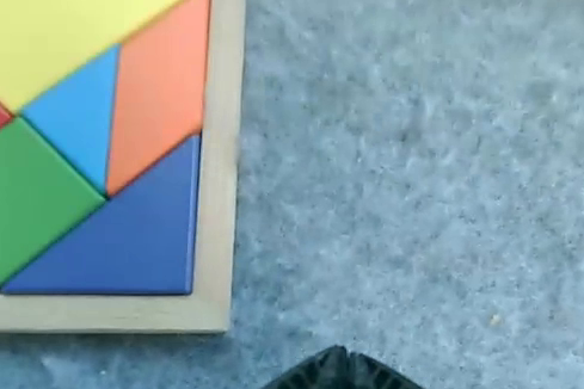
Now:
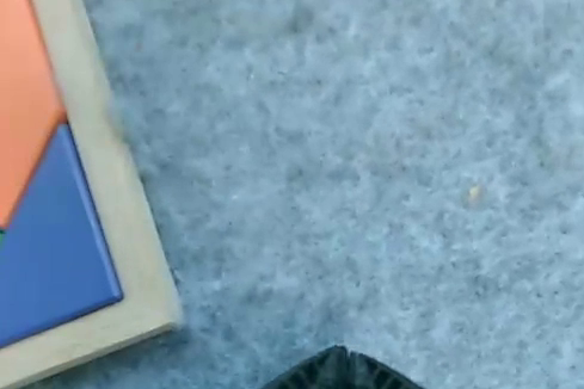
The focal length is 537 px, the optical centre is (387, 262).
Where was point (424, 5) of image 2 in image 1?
[505, 164]
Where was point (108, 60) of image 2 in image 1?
[247, 97]
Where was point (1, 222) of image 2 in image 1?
[111, 190]
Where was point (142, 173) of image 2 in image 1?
[240, 197]
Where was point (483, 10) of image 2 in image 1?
[545, 186]
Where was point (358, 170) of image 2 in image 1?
[414, 265]
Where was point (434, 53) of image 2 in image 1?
[500, 201]
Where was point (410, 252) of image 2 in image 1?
[431, 346]
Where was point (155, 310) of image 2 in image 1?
[214, 314]
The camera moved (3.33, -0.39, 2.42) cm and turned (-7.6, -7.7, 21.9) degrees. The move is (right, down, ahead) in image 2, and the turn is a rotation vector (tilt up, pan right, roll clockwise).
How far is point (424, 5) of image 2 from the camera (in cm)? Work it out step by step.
In image 1: (505, 164)
Lens distortion: small
Corrected for the turn = (505, 164) rotated by (7.6, 7.7, -21.9) degrees = (525, 30)
Disparity in x = 525 − 424 = 101 px
Pixels from centre = 525 − 387 = 138 px
Depth = (focal length × move right − pixels from centre × move ahead) / disparity = (537 × 3.33 − 138 × 2.42) / 101 = (1788.21 − 333.96) / 101 = 1454.25 / 101 = 14.4 cm
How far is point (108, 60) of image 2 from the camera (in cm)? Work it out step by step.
In image 1: (247, 97)
Lens distortion: small
Corrected for the turn = (247, 97) rotated by (7.6, 7.7, -21.9) degrees = (251, 77)
Disparity in x = 251 − 108 = 143 px
Pixels from centre = 251 − 387 = -136 px
Depth = (focal length × move right − pixels from centre × move ahead) / disparity = (537 × 3.33 − (-136) × 2.42) / 143 = (1788.21 − (-329.12)) / 143 = 2117.33 / 143 = 14.8 cm
